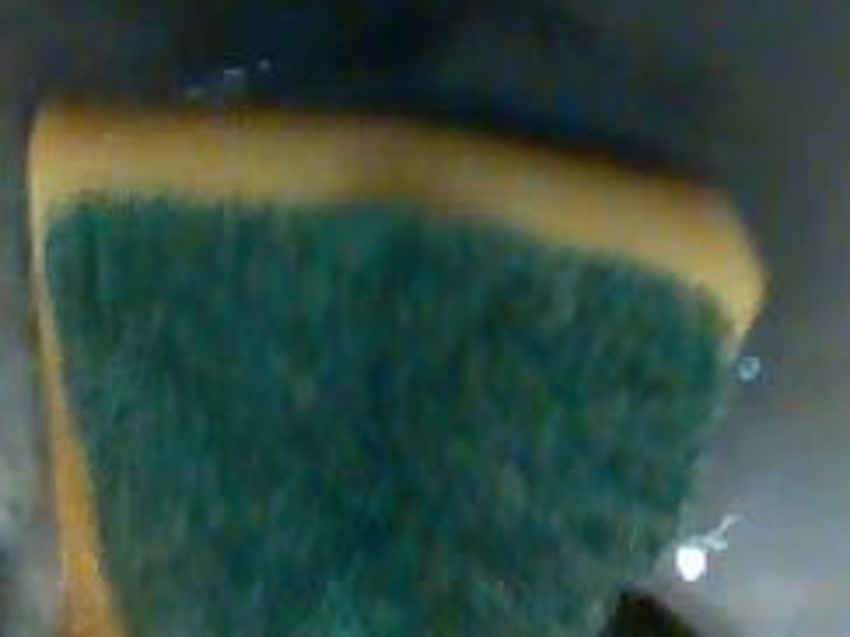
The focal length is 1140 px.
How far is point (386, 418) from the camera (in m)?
0.08
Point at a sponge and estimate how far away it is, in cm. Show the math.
Location: (393, 323)
Endpoints: (53, 469), (682, 492)
Size in the image = √((682 - 53)² + (492 - 469)²) = 629 px
True size ≈ 4.6 cm
Depth = focal length · true size / size in the image = 1140 · 4.6 / 629 = 8.3 cm
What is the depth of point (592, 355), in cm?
8.0
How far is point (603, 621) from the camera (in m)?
0.08
